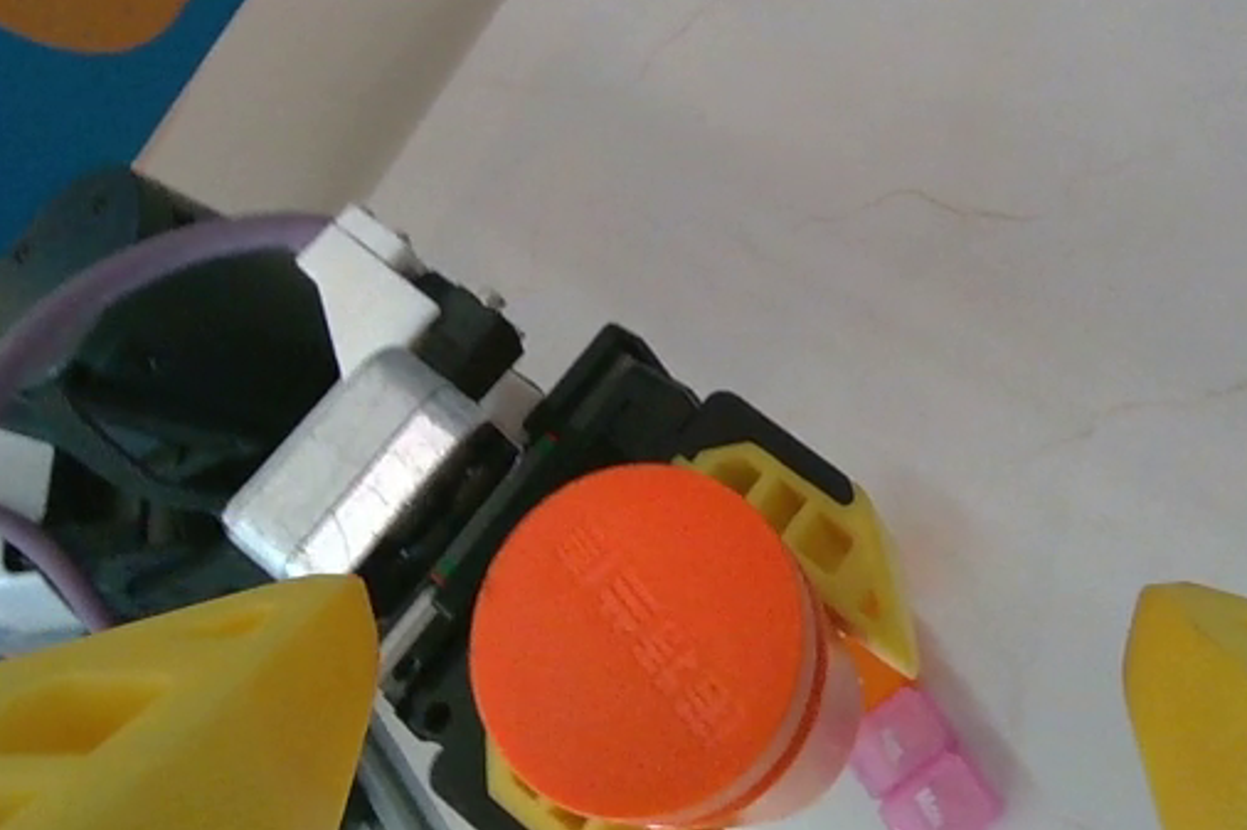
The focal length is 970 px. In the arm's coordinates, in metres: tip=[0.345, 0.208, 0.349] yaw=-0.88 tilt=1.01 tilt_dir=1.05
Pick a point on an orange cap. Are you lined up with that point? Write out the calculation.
Orange cap: pixel (646, 653)
Spot straight below the gripper: (1181, 711)
Gap right in the image: about -0.034 m
Gap up in the image: about 0.001 m
Image right, in the arm's axes = (cos(yaw), sin(yaw)) = (cos(-0.88), sin(-0.88)) = (0.637, -0.771)
Image up, in the arm's axes = (-sin(yaw), cos(yaw)) = (0.771, 0.637)
Move = gap right * image right + gap up * image up = -0.034 * (0.637, -0.771) + 0.001 * (0.771, 0.637) = (-0.021, 0.027) m
Target = tip + move = (0.345, 0.208) + (-0.021, 0.027) = (0.324, 0.235) m
Length of the move = sqrt((-0.021)^2 + 0.027^2) = 0.034 m
Lined up (within 0.02 m)? 0.034 >= 0.02, so no
